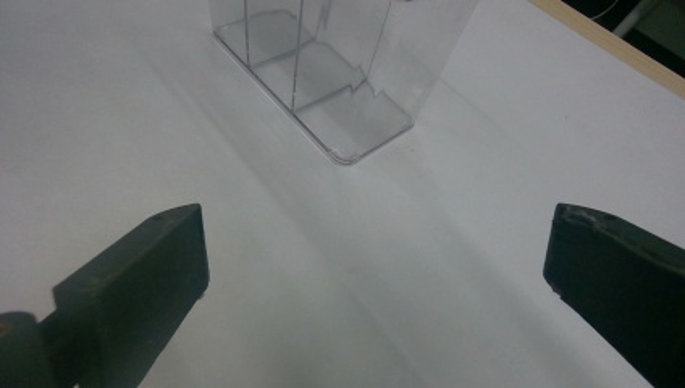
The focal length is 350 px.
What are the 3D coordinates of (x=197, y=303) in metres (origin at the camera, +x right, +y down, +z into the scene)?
(-0.054, 0.041, 0.132)

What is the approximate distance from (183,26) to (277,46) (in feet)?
0.282

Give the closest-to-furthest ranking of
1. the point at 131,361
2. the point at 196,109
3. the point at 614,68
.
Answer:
the point at 131,361 < the point at 196,109 < the point at 614,68

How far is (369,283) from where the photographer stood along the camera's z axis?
0.488 ft

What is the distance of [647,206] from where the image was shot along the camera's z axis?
20.2cm

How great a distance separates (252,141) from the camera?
177 mm

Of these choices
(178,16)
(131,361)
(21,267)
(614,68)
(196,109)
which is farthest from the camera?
(614,68)

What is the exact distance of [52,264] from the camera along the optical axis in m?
0.129

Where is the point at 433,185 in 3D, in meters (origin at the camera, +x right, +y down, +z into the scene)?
(0.048, -0.004, 0.184)

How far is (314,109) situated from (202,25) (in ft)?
0.341

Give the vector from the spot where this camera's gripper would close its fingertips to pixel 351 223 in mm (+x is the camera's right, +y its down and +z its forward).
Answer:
(-4, 7, 50)

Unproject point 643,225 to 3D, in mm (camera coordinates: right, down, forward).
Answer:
(168, 18, 194)

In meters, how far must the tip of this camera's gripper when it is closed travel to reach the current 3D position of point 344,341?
0.056

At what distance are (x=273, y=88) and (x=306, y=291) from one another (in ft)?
0.365

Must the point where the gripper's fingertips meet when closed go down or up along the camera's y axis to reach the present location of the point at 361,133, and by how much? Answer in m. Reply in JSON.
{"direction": "up", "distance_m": 0.036}

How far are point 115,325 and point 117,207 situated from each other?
103mm

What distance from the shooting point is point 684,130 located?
0.248 metres

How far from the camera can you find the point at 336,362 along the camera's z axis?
0.130 metres

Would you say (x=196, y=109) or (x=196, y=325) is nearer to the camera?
(x=196, y=325)

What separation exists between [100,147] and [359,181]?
12.1 centimetres

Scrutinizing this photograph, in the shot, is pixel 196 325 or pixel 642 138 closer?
pixel 196 325

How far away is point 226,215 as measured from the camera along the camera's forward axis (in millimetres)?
153

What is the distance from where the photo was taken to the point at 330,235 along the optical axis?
6.21 inches

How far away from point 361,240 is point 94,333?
4.48 inches

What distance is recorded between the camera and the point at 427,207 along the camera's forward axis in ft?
0.575

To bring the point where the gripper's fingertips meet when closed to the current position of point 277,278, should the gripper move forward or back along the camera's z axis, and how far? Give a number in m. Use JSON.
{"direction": "forward", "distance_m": 0.030}
